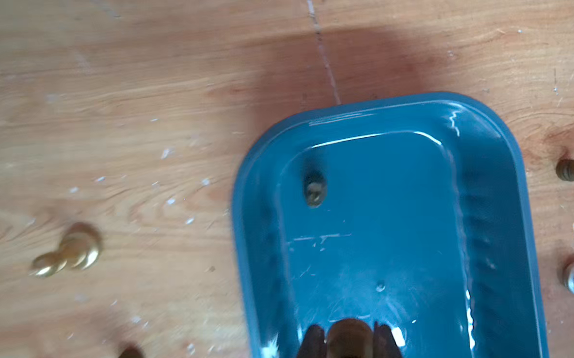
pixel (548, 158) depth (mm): 220
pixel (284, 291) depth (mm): 240
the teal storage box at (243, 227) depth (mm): 181
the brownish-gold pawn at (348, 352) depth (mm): 92
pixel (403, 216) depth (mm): 231
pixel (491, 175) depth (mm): 189
